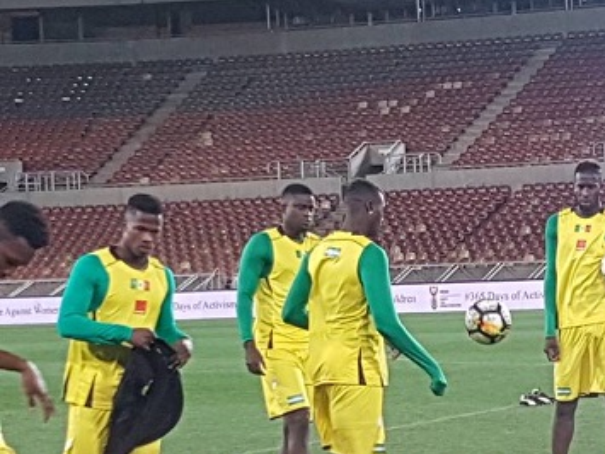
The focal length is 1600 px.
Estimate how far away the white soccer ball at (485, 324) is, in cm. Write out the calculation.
Endpoints: (464, 321), (512, 321)
Actual size ≈ 30.3 cm
Size in the image = 512 − 464 = 48 px
Distance from the camera = focal length × actual size ÷ size in the image = 1600 × 30.3 ÷ 48 = 1010.0 cm
